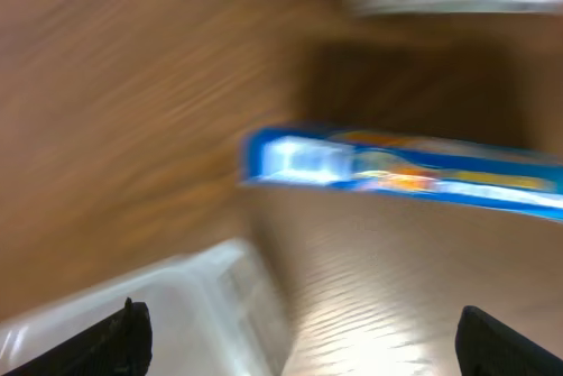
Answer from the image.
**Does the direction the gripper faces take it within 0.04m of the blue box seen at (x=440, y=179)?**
no

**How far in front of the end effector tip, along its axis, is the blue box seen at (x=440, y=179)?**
around 3.1in

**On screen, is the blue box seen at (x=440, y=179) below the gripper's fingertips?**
no

